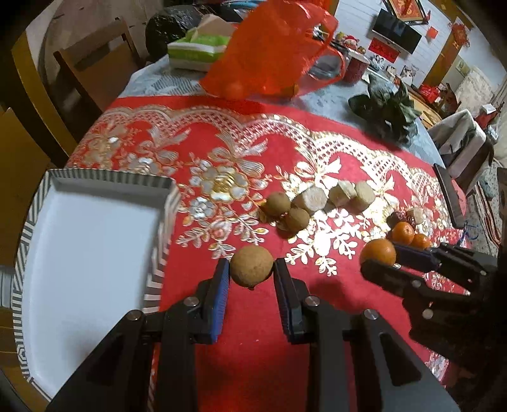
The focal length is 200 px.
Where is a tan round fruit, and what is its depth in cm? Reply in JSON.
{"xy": [252, 262], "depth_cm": 10.8}
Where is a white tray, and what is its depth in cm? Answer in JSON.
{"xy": [90, 262], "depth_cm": 15.3}
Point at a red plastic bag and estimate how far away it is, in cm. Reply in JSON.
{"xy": [272, 49], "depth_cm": 19.0}
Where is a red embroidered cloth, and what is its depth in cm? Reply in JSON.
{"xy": [227, 153], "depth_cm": 23.0}
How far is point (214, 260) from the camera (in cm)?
17.7
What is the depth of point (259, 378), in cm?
13.3
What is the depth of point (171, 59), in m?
0.302
